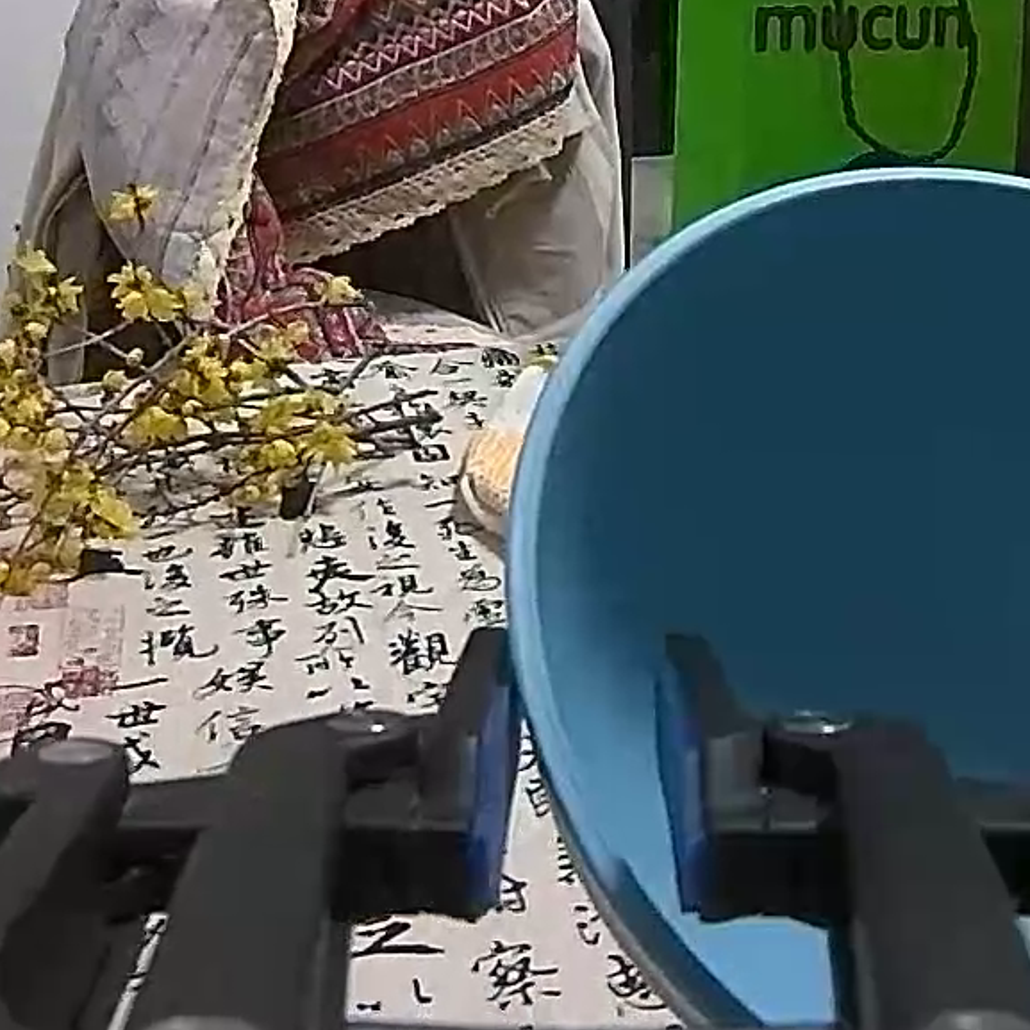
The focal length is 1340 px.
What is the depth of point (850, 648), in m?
0.22
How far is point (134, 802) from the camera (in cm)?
9.3
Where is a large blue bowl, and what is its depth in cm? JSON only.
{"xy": [961, 454], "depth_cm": 21.9}
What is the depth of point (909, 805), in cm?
9.0
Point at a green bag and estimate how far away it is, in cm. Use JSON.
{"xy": [852, 27], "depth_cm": 67.1}
